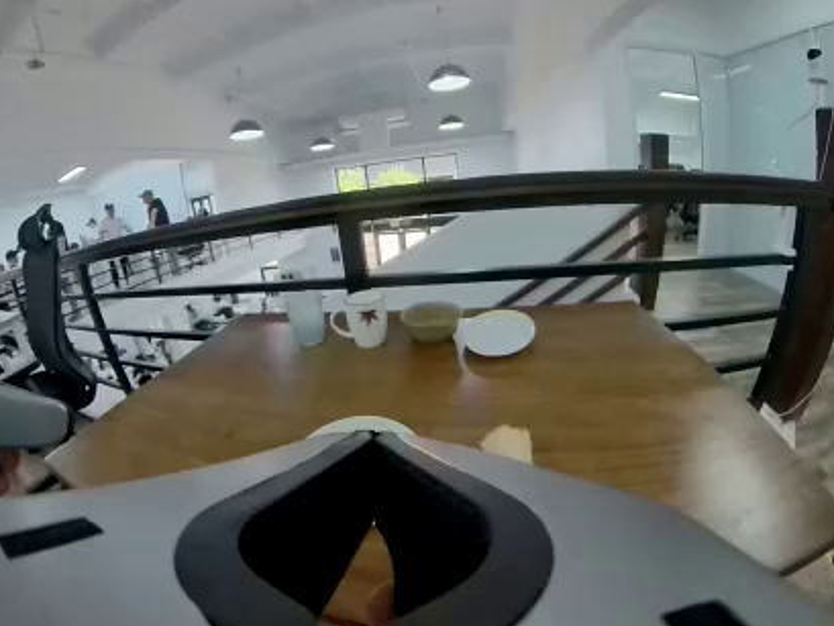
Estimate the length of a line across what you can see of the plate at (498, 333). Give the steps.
True size ≈ 13.3 cm
Edges: (459, 333), (533, 333)
Size in the image = 533 - 459 = 74 px
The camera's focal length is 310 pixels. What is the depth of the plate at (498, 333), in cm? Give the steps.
Depth = focal length * true size / size in the image = 310 * 13.3 / 74 = 55.7 cm
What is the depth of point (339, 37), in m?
3.06
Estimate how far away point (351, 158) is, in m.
4.70
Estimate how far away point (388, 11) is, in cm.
273.3
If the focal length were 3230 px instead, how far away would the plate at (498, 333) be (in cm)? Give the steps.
Depth = focal length * true size / size in the image = 3230 * 13.3 / 74 = 580.5 cm
